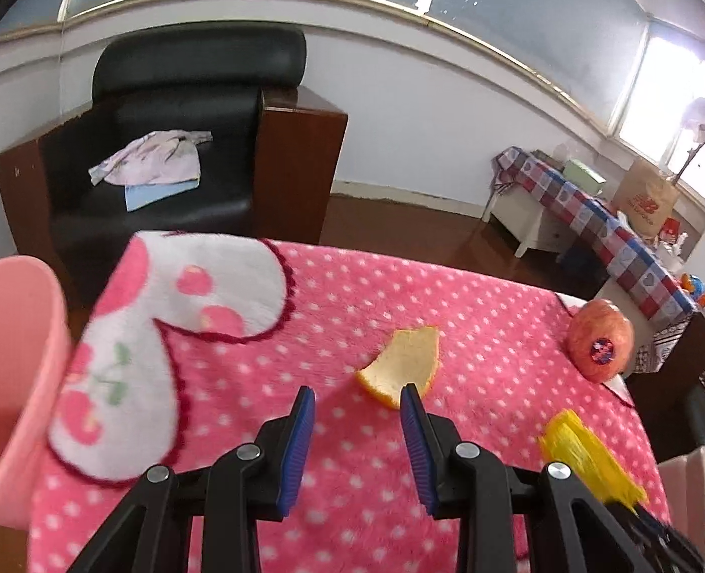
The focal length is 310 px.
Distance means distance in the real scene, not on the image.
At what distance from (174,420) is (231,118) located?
103.2 centimetres

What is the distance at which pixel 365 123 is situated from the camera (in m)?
1.306

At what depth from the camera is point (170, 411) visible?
5.68 inches

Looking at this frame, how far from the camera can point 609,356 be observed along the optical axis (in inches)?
8.30

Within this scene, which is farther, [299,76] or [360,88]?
[360,88]

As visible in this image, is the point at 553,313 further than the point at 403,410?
Yes

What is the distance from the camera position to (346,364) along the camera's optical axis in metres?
0.200

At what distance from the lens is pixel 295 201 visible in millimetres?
691

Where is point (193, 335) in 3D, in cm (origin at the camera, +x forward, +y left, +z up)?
(18.5, 10.6, -3.1)

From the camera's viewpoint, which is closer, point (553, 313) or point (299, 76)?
point (553, 313)

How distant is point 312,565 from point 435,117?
1.630 meters

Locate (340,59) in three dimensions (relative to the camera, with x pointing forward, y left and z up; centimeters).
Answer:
(106.4, 5.7, 97.3)

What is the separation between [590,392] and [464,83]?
4.967ft

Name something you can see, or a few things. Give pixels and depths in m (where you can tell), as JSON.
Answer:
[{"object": "black armchair", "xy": [181, 127]}, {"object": "orange peel", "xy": [405, 368], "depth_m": 0.196}, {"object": "blanket", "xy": [342, 297], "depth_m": 0.242}, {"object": "checked side table", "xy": [608, 237], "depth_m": 0.980}, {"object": "pink bin", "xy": [6, 378]}]

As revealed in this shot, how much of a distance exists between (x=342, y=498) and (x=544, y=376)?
20.7 centimetres

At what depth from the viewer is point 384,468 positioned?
15.1 centimetres

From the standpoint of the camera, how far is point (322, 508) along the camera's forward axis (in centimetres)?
12.7

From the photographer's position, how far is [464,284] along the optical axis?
0.284m
